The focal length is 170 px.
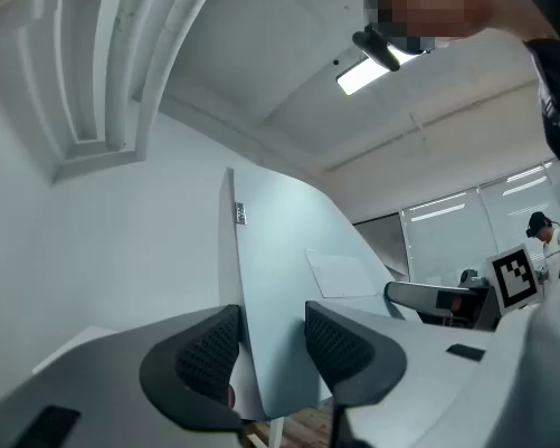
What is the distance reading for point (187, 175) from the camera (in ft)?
3.724

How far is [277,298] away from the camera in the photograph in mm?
124

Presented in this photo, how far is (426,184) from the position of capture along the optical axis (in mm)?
1741

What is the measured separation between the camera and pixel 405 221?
1.889m

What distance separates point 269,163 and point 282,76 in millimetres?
1024

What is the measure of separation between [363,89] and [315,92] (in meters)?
0.581

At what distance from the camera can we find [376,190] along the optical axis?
2.295m

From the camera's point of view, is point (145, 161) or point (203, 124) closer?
point (145, 161)

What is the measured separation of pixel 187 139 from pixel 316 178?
6.939 ft

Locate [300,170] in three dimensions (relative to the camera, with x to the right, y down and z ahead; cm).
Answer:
(30.7, -81.6, 248.7)

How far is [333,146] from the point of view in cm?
249.5

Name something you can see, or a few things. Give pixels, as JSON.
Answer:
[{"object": "board", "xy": [286, 266]}]

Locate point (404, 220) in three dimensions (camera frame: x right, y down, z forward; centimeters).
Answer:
(159.6, -4.3, 190.3)

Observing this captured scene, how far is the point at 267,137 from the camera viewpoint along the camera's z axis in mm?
2059

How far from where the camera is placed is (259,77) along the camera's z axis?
150.0cm

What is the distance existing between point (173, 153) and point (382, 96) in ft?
7.771

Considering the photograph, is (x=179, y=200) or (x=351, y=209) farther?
(x=351, y=209)

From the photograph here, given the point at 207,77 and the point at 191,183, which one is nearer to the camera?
the point at 191,183
